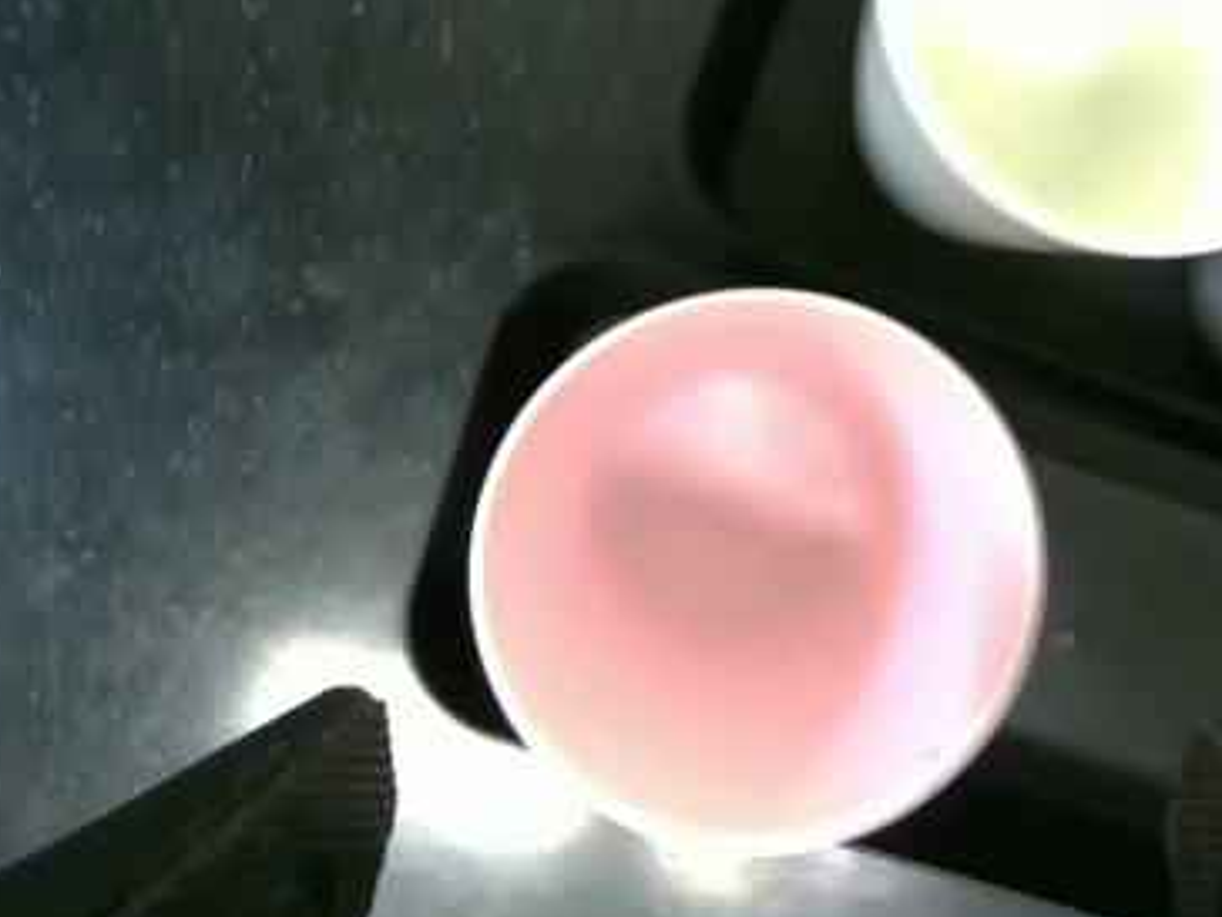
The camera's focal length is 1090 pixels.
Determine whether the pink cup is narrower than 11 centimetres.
yep
